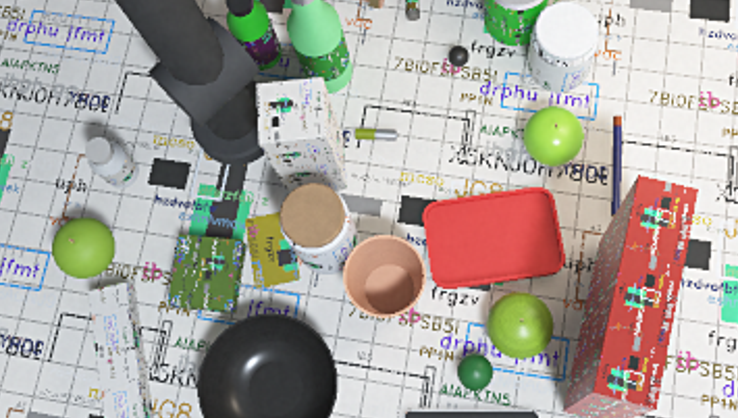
* **the box at pixel [123, 373] range from camera:** 113 centimetres
* **the bottle at pixel [111, 163] distance to camera:** 116 centimetres
* **depth to the jar at pixel [562, 46]:** 111 centimetres
